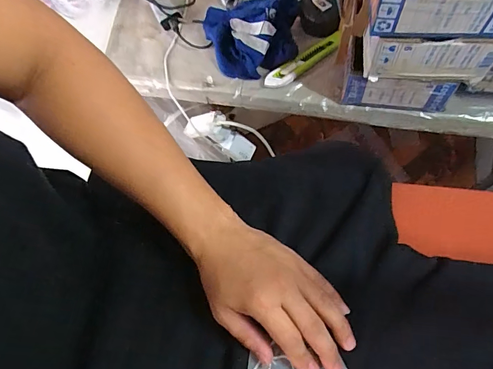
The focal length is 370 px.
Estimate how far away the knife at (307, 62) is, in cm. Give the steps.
Edge pixels: (263, 85), (341, 36)
Real span across the line of sight ≈ 14.7 cm
Apparent span = √((341 − 263)² + (85 − 36)²) = 92 px
Depth = focal length × real span ÷ apparent span = 370 × 14.7 ÷ 92 = 59.1 cm
